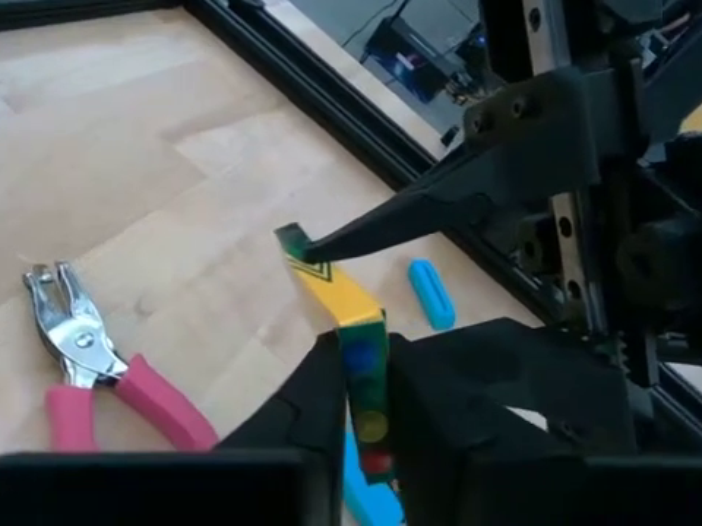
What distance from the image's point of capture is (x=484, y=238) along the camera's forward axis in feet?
1.44

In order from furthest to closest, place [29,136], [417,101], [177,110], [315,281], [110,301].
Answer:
[417,101] → [177,110] → [29,136] → [110,301] → [315,281]

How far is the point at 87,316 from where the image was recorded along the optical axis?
0.20 meters

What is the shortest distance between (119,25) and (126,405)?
1.006 feet

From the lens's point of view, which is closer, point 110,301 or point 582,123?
point 582,123

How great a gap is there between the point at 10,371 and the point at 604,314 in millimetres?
224

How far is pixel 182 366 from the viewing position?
22.9 centimetres

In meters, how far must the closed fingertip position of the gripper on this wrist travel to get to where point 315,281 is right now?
0.02

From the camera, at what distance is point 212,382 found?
0.23 meters

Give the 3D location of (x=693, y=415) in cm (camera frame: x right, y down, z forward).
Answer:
(32.7, 14.7, 47.4)

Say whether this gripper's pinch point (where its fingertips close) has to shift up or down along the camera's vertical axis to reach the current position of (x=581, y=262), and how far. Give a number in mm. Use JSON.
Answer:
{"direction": "up", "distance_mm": 20}

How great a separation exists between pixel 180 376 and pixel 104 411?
0.126 ft

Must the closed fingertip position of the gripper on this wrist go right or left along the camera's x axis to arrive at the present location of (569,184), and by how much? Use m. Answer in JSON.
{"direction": "right", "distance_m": 0.053}

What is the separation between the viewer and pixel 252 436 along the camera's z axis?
0.06m

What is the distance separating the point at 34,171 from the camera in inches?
9.64

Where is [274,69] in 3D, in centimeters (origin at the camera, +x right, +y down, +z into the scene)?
(-7.1, -17.7, 43.0)

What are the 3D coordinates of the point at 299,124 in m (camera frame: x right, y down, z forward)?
(-0.047, -0.123, 0.419)

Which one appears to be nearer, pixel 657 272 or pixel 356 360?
pixel 356 360

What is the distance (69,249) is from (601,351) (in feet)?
0.78

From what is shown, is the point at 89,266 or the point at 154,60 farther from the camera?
the point at 154,60

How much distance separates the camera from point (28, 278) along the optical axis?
0.20m

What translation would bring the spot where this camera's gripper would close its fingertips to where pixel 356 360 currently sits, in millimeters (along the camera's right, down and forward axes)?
(-1, -1, -17)

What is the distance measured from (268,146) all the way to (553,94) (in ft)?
0.94

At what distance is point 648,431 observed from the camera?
15.2cm

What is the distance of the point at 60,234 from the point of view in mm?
233

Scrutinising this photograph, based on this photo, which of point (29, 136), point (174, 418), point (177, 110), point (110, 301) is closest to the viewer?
point (174, 418)

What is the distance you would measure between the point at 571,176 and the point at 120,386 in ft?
0.61
